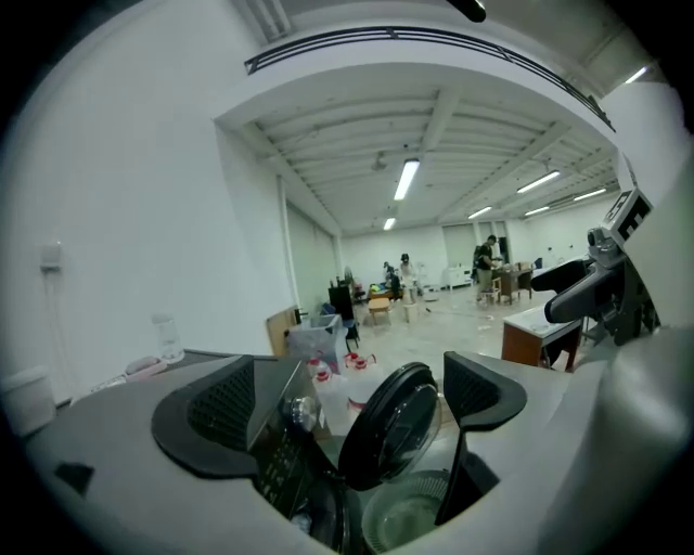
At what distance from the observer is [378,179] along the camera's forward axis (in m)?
2.80

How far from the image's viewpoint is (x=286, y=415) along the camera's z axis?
19.2 cm

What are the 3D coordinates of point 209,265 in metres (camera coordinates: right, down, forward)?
(-0.909, -0.078, 0.866)

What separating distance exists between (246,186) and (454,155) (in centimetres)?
302.8

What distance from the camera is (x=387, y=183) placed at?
298.2cm

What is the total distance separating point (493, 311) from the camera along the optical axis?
9.238 ft

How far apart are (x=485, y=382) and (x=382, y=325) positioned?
3739 mm

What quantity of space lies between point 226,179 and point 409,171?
2.19 meters

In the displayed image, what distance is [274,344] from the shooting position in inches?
55.53

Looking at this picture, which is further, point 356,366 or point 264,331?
point 264,331

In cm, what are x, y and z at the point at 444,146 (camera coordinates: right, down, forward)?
(139.0, -194.8, 186.7)

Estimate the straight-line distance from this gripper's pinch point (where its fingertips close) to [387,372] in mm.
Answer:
2087

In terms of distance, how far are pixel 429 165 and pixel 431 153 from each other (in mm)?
683

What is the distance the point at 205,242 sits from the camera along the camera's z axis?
0.84 metres

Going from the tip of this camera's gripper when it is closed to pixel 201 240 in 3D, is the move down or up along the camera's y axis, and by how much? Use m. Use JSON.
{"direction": "up", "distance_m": 0.286}

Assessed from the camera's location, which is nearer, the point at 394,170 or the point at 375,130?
the point at 375,130

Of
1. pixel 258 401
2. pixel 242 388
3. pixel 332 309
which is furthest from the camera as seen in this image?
pixel 332 309

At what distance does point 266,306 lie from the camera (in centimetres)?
142.2

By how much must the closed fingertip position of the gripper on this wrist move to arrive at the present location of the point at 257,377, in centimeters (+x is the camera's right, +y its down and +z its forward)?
(-18.2, 13.5, 14.4)

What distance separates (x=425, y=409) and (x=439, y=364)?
1665mm

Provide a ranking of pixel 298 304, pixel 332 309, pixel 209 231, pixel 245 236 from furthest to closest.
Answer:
pixel 332 309, pixel 298 304, pixel 245 236, pixel 209 231

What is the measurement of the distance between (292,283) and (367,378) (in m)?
1.43

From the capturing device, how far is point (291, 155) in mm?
1836

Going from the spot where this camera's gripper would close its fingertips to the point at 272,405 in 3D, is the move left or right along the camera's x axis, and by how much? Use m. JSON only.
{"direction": "left", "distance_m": 0.117}

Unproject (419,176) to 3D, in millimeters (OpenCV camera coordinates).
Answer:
(1322, -1959, 2749)

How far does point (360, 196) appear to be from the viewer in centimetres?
347.1

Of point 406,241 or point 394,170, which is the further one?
point 406,241
